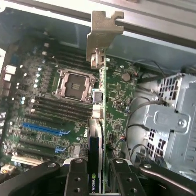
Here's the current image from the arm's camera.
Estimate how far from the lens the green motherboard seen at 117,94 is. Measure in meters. The depth is 0.396 meters.
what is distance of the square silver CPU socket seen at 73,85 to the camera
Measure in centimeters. 38.5 centimeters or so.
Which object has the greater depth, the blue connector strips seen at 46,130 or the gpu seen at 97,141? the blue connector strips
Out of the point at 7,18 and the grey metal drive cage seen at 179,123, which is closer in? The point at 7,18 is closer to the camera.
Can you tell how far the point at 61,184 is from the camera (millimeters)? That's 94 millimeters.
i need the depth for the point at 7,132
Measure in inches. I'd say 14.6 inches.
